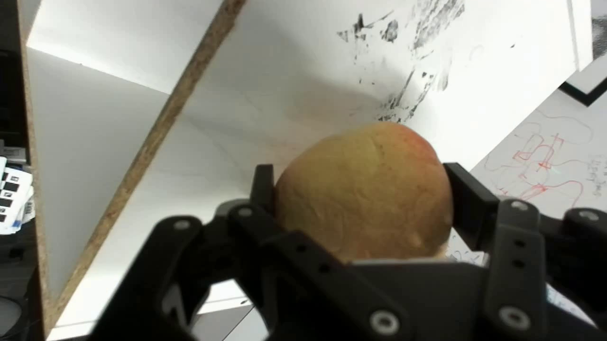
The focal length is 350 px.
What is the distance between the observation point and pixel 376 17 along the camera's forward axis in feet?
0.50

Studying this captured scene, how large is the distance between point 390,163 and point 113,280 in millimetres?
161

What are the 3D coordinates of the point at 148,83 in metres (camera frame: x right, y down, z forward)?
(-0.190, -0.108, 0.423)

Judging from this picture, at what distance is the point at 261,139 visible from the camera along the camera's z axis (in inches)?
6.67

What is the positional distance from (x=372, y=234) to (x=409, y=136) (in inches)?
1.80

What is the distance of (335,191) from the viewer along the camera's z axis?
0.426 feet

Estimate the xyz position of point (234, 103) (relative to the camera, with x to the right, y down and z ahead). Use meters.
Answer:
(-0.030, -0.029, 0.150)

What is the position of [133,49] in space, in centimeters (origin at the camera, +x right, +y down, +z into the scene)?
(-19.2, -13.8, 39.0)

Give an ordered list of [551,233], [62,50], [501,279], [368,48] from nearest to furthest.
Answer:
[501,279] < [551,233] < [368,48] < [62,50]

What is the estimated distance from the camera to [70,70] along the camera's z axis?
1.197ft

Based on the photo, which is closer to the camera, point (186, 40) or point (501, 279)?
point (501, 279)

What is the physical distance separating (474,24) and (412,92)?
4.6cm

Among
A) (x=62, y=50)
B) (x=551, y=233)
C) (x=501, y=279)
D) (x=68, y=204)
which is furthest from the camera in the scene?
(x=62, y=50)

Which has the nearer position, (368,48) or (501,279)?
(501,279)

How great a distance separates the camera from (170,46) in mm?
406

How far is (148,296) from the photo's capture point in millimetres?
79

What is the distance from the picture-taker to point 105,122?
13.18 inches

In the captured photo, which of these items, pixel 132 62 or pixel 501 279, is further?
pixel 132 62

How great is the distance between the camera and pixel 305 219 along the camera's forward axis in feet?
0.43

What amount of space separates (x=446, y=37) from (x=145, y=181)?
165 mm

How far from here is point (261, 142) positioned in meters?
0.17

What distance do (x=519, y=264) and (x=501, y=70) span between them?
0.18 m

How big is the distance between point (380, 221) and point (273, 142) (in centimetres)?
7.3
